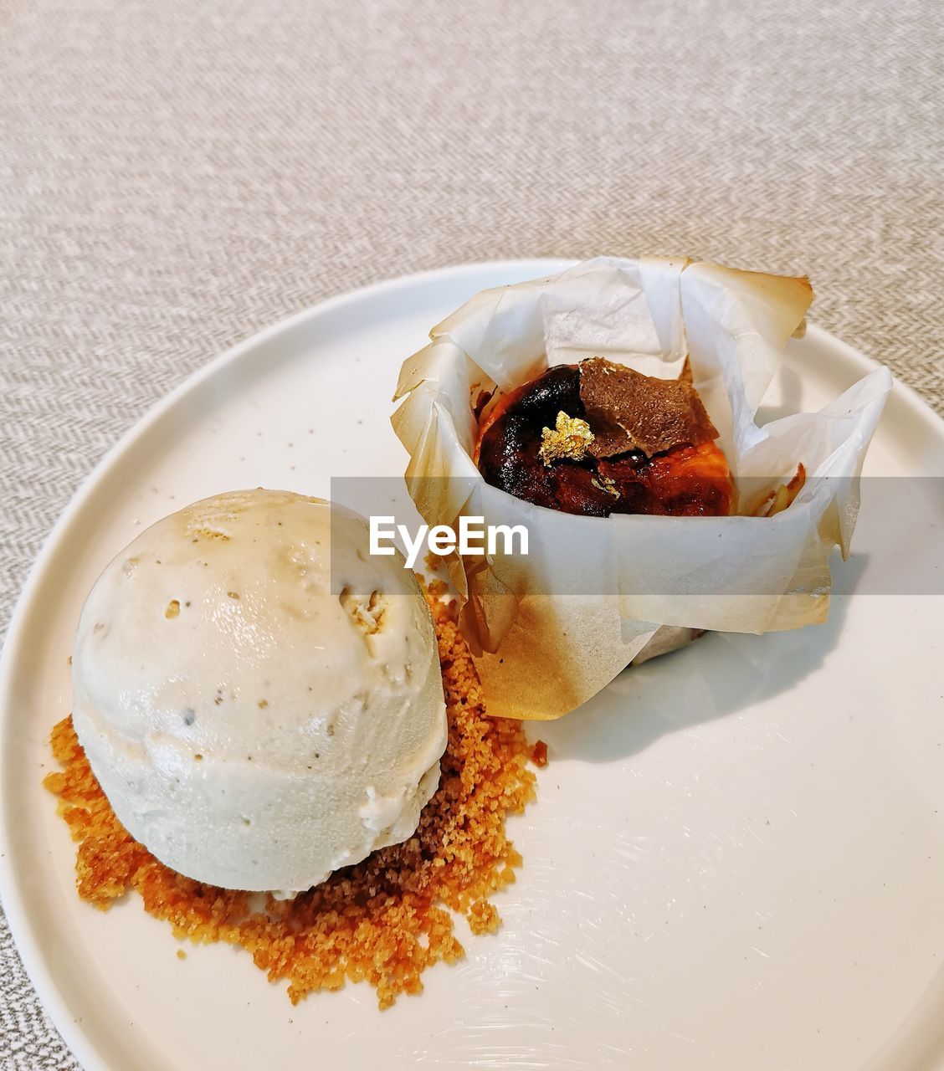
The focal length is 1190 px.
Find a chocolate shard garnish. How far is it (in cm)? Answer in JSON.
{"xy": [640, 410], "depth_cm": 20.6}
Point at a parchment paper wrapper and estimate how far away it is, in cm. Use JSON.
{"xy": [633, 557], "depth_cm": 18.5}
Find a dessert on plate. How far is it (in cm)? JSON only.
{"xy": [286, 746], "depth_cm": 17.5}
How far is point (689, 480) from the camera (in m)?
0.20
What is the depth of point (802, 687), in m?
0.20
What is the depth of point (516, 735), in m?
0.20
